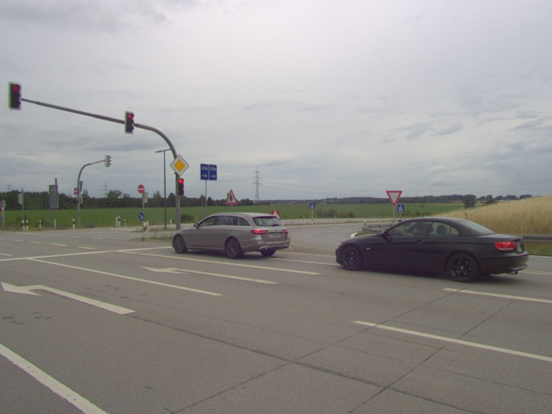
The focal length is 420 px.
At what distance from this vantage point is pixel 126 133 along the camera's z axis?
20267 millimetres

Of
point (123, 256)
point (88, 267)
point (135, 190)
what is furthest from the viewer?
point (135, 190)

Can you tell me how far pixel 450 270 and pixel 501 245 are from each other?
3.98 feet

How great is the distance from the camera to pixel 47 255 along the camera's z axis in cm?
1549

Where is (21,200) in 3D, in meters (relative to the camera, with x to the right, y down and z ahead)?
(-23.78, -0.63, 39.28)

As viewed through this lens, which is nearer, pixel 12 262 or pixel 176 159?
pixel 12 262

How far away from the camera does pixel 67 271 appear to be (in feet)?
36.0

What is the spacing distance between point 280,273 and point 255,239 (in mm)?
2933

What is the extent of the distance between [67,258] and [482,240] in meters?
12.8

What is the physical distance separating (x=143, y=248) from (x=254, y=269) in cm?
950

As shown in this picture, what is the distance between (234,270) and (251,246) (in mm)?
2314

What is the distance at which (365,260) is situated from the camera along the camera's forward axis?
34.3 ft

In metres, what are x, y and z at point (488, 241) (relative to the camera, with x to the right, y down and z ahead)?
(4.37, 0.70, 8.58)

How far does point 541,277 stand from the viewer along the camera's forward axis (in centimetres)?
959

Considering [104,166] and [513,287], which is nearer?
[513,287]

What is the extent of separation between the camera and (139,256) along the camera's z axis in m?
14.9

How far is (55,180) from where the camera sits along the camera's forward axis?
42300 millimetres

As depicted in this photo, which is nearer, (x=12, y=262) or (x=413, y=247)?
(x=413, y=247)

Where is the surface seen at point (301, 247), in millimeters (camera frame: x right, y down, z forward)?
(1188, 1827, 19425)

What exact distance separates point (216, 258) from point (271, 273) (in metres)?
4.19

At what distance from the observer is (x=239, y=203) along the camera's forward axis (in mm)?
28411

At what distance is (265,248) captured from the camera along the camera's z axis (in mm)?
13179

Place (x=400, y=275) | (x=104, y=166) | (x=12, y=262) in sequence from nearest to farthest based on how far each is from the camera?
(x=400, y=275) → (x=12, y=262) → (x=104, y=166)
